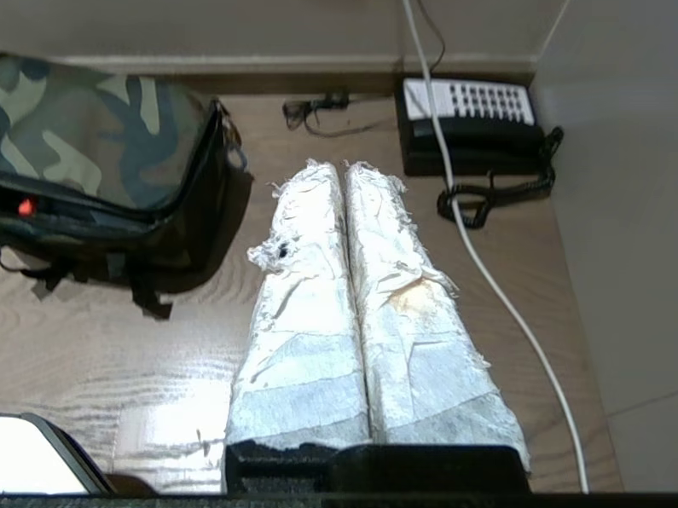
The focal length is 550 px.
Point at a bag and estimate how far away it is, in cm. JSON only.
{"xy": [78, 129], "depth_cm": 67.0}
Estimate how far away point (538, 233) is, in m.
0.804
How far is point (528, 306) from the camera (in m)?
0.752
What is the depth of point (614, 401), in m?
0.664
